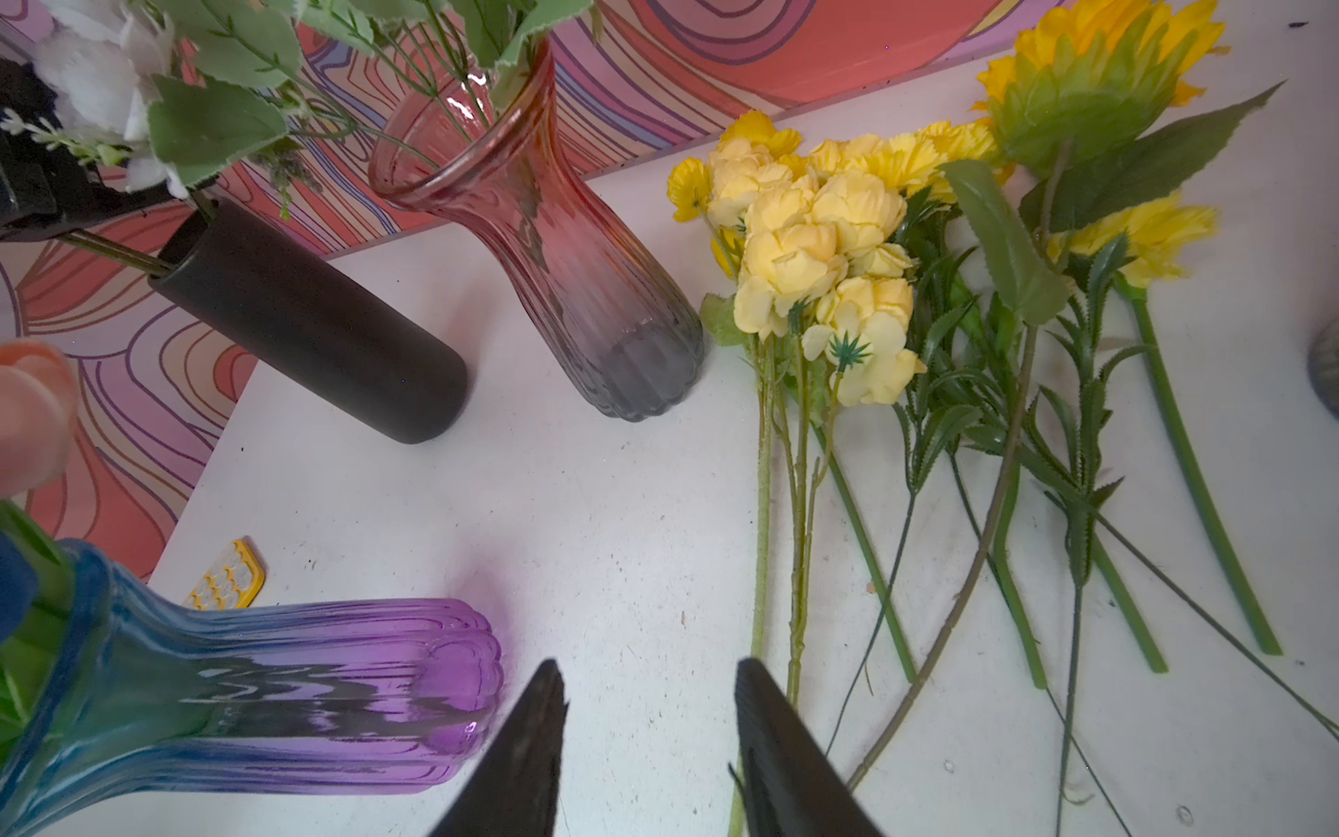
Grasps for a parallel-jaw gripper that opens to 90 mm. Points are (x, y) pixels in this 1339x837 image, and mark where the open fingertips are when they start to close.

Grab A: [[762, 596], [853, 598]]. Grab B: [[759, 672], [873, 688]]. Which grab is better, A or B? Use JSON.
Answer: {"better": "A", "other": "off_balance"}

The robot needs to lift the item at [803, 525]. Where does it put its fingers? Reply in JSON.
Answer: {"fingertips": [[780, 545], [841, 543]]}

